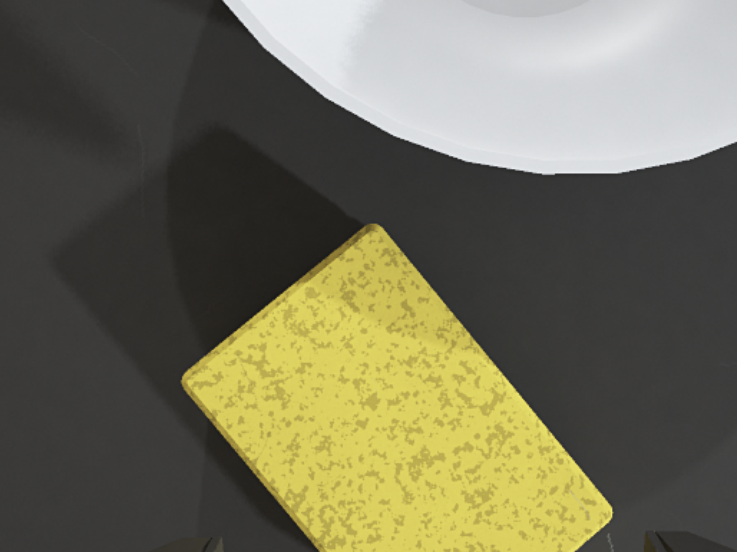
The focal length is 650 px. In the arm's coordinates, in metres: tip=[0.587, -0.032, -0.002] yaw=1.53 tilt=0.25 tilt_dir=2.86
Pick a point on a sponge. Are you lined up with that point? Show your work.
Sponge: at (397, 443)
Going straight down, the gripper lands at: (420, 477)
Gap right in the picture ≈ -0.005 m
Gap up in the picture ≈ 0.009 m
Picture right, in the arm's axes = (cos(yaw), sin(yaw)) = (cos(1.53), sin(1.53)) = (0.041, 0.999)
Picture up, in the arm's axes = (-sin(yaw), cos(yaw)) = (-0.999, 0.041)
Move = gap right × picture right + gap up × picture up = -0.005 × (0.041, 0.999) + 0.009 × (-0.999, 0.041) = (-0.009, -0.005) m
Target = tip + move = (0.587, -0.032) + (-0.009, -0.005) = (0.578, -0.037) m
Distance to move = √((-0.009)² + (-0.005)²) = 0.010 m
Lined up (within 0.02 m)? 0.010 < 0.02, so yes
